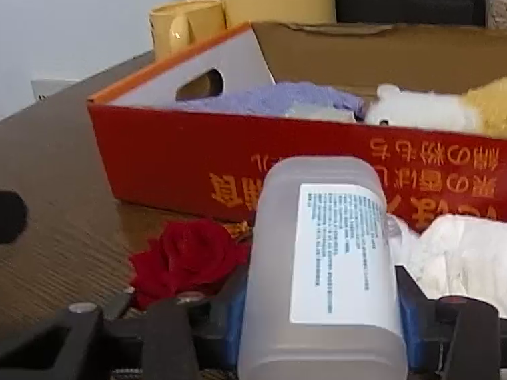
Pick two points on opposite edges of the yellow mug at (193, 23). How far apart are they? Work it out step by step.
Real size ≈ 9.3 cm
Opposite edges: (152, 34), (225, 16)
Size in the image = √((225 - 152)² + (34 - 16)²) = 75 px
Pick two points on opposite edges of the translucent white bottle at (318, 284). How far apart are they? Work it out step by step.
Real size ≈ 3.4 cm
Opposite edges: (247, 284), (395, 284)
Size in the image = 395 - 247 = 148 px
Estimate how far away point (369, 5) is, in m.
0.65
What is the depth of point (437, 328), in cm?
9.6
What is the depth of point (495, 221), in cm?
20.8
